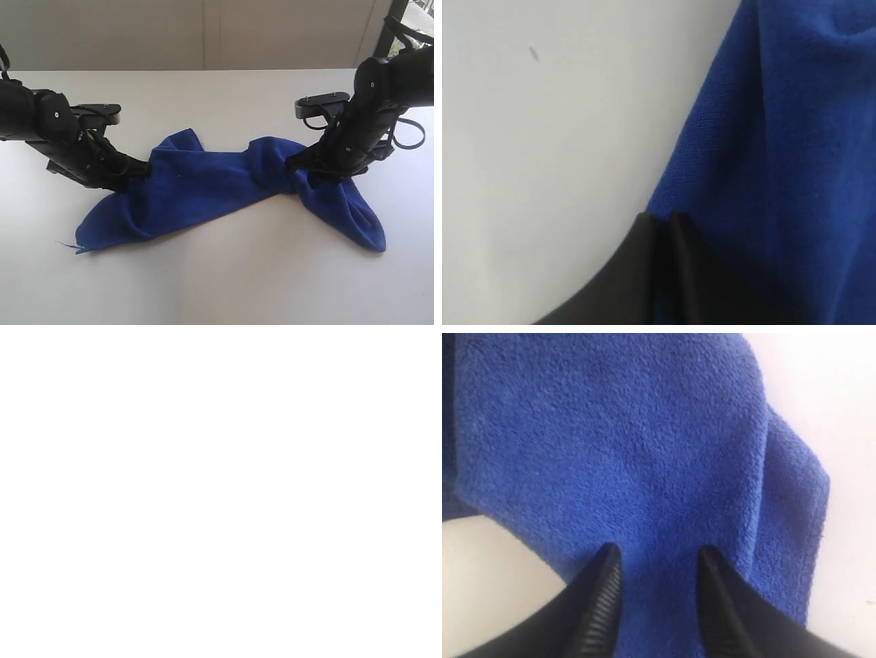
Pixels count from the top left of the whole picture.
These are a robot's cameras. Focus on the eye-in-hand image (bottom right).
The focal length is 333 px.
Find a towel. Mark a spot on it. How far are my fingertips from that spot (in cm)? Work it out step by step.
Where the fingertips would meet: at (656, 569), depth ≈ 12.0 cm
Towel: at (646, 434), depth ≈ 12.6 cm
Forward = object depth - fingertip depth = 12.6 - 12.0 = 0.6 cm
Right of the fingertips ≈ -0.4 cm
Down from the fingertips ≈ -4.9 cm
Distance = √(forward² + right² + down²) = √(0.6² + (-0.4)² + (-4.9)²) = 5.0 cm
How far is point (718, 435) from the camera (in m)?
0.124
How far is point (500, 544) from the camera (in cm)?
14.8
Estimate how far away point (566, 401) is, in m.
0.125
